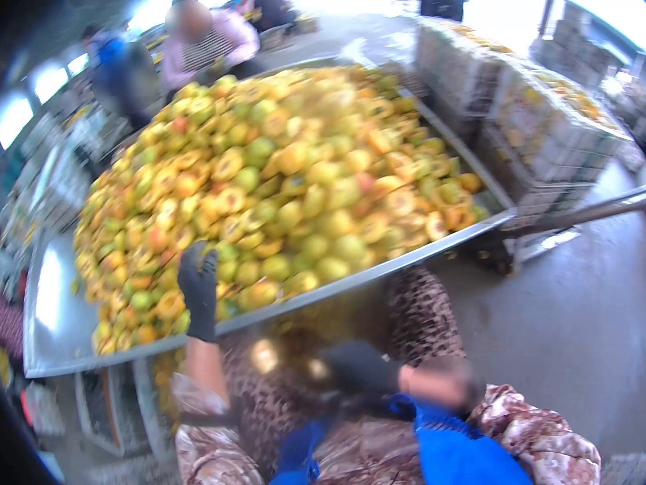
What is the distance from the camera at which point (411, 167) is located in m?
0.510

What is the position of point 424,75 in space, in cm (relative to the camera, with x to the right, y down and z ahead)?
(45.4, -80.0, 91.1)

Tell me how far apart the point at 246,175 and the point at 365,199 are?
27.9 cm

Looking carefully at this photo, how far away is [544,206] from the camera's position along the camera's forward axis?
2.148 feet

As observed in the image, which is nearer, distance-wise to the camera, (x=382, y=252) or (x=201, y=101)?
(x=382, y=252)

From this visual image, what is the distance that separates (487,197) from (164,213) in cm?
94.7

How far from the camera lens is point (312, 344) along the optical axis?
677 mm

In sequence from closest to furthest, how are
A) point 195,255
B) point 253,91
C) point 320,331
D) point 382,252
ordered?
point 195,255 < point 382,252 < point 253,91 < point 320,331

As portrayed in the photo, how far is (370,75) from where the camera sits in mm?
767

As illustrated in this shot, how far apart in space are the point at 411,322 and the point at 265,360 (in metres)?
0.302

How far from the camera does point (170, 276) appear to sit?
49.2 cm

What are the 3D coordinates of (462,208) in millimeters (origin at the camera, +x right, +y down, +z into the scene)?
(321, -79, 507)

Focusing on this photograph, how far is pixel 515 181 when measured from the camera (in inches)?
25.44

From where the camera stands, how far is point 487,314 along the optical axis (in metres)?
0.792

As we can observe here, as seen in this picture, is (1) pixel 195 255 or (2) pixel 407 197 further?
(2) pixel 407 197

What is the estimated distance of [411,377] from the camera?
0.326 metres

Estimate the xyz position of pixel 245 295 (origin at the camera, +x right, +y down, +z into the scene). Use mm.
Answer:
(-160, 106, 479)

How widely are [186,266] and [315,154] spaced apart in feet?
1.122

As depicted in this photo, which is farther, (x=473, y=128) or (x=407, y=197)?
(x=473, y=128)

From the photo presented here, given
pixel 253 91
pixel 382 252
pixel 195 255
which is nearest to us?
pixel 195 255

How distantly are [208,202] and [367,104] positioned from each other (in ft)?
1.627

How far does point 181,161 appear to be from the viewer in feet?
1.846

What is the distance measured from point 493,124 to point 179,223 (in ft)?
3.320
